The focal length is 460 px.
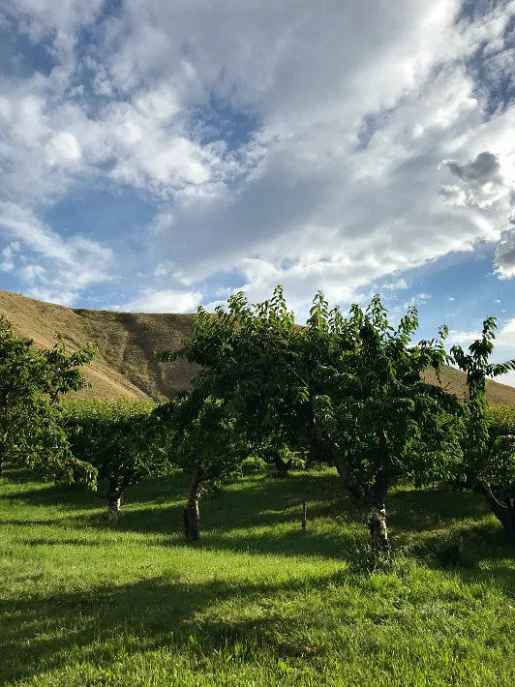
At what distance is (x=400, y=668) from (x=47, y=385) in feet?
58.2

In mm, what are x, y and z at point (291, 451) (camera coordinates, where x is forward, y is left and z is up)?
(19045, -1424, -4488)

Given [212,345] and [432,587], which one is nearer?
[432,587]

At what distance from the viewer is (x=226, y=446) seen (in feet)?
56.0

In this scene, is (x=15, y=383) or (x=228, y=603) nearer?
(x=228, y=603)

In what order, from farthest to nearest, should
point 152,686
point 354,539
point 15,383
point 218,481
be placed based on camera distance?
1. point 218,481
2. point 354,539
3. point 15,383
4. point 152,686

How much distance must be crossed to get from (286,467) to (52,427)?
2933cm

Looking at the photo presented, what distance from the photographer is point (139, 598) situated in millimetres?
11549

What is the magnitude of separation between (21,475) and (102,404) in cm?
986

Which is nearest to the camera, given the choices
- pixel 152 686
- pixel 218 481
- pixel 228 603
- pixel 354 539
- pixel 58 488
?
pixel 152 686

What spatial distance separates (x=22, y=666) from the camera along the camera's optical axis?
774cm

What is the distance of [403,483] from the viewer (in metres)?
36.7

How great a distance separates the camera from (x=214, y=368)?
46.1 ft

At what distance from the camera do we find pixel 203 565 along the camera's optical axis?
16314mm

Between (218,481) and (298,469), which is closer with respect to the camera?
(218,481)

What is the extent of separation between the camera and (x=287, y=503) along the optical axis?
3631 cm

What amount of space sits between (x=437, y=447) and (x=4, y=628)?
1176cm

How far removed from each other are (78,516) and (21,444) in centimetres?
1553

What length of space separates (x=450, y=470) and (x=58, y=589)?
13193 mm

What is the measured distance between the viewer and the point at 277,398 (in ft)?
39.9

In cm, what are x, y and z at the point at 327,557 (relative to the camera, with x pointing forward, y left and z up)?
(2056, -312, -956)

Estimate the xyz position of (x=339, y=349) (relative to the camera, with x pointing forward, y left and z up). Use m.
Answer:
(14.33, -2.55, -0.23)

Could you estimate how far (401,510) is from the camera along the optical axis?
110 feet
